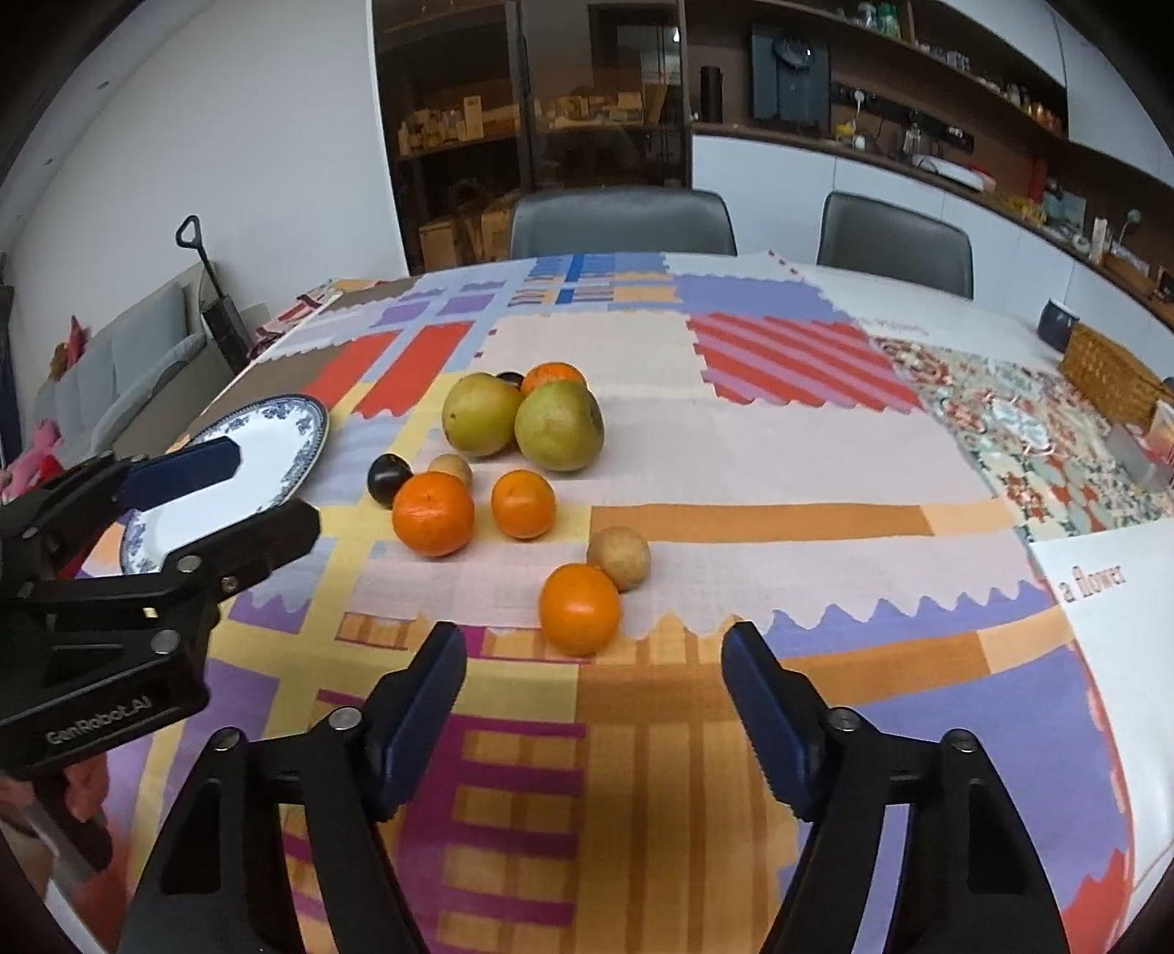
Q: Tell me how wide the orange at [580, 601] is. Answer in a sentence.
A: The real-world width of the orange at [580, 601] is close to 0.031m.
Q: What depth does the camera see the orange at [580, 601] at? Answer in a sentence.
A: The orange at [580, 601] lies at roughly 0.163m from the camera.
